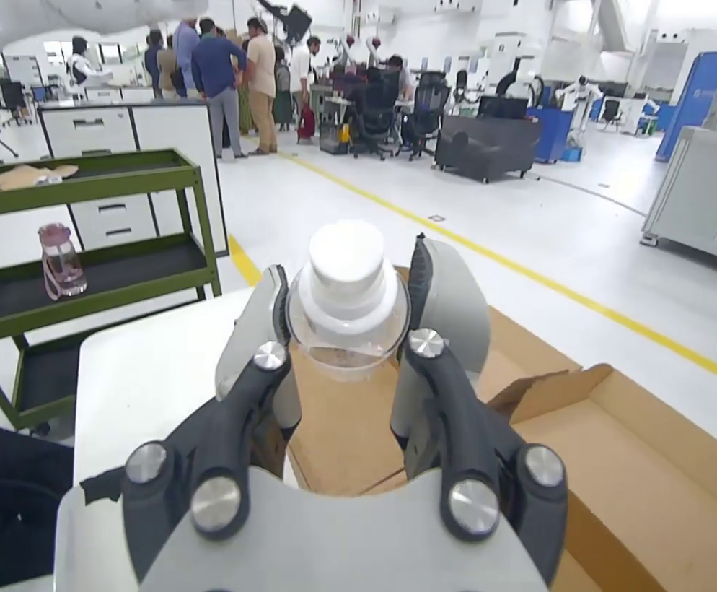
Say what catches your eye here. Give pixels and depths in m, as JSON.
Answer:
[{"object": "box floor", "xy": [639, 450], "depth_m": 0.425}]

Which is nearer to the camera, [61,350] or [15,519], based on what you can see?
[15,519]

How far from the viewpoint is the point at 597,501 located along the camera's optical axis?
0.334 meters

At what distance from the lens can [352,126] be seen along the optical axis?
14.170ft

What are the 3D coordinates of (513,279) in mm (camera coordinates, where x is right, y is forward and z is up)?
(880, 1970, 90)

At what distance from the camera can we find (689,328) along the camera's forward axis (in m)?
1.646

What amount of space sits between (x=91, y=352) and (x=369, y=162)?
405.0 centimetres

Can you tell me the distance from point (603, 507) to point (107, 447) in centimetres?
57.2

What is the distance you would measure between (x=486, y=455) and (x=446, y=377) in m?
0.019

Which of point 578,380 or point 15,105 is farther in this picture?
point 15,105

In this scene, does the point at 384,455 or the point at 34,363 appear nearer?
the point at 384,455

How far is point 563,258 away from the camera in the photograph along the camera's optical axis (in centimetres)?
222.2

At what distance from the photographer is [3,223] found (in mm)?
2322

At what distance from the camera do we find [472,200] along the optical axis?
10.173ft

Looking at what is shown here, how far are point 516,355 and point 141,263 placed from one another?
1.181 meters

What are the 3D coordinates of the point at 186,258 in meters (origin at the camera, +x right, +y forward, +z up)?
(-0.602, 1.189, 0.127)

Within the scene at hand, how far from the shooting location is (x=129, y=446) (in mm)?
450

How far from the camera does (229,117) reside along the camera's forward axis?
12.057 ft
